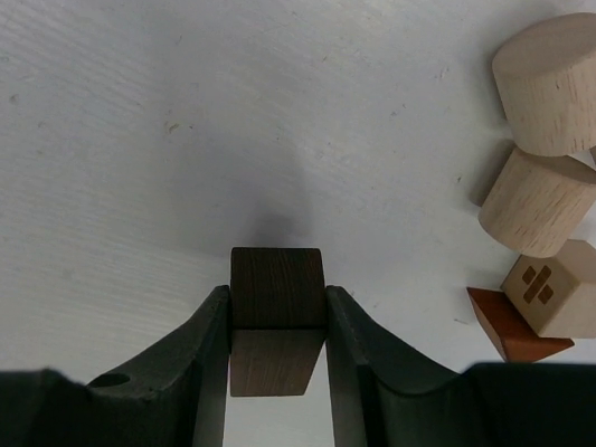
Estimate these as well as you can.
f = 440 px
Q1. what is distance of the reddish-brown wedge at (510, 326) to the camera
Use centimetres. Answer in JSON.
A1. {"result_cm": 18.1}

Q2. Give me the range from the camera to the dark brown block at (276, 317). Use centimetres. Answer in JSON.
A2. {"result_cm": 12.7}

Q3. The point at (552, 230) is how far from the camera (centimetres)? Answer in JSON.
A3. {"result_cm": 14.2}

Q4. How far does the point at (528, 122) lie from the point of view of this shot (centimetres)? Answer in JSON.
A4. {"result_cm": 12.6}

